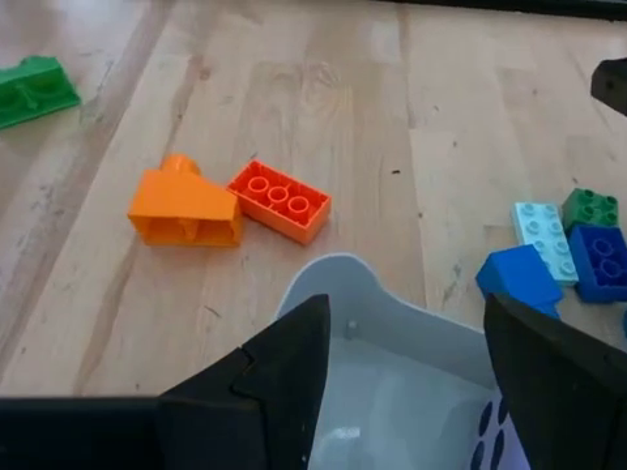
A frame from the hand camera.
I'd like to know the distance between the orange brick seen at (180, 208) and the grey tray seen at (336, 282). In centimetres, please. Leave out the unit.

12.1

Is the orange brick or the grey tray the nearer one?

grey tray

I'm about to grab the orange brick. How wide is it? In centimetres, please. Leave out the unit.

6.3

